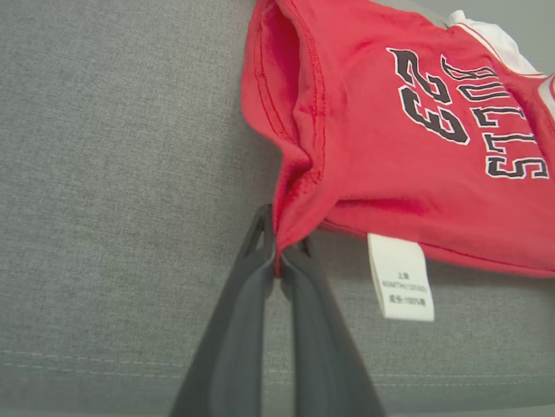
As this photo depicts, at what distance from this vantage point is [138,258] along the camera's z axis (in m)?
0.146

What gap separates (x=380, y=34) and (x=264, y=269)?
276 millimetres

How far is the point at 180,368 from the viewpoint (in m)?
0.146

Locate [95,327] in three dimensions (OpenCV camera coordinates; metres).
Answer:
(-0.090, 0.059, 0.136)

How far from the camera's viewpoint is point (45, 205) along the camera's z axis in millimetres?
137

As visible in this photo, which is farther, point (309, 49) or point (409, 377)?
point (409, 377)

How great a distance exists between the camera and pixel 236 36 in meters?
0.213

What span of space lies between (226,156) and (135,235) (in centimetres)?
7.0

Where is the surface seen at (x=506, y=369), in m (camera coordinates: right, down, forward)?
(0.174, 0.122, 0.213)

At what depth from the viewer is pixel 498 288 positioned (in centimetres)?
21.9

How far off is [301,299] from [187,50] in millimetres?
195

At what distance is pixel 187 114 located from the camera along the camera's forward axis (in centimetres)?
17.6

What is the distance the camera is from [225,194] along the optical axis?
0.554 feet

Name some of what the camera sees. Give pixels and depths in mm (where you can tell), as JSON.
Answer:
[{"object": "worktop", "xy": [44, 203], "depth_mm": 137}, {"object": "white rectangular care label", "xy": [402, 278]}]

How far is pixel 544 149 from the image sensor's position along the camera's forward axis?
0.899 feet

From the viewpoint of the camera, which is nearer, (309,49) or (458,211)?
(309,49)

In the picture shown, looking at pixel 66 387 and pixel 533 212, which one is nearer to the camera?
pixel 66 387

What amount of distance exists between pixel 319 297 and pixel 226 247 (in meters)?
0.098
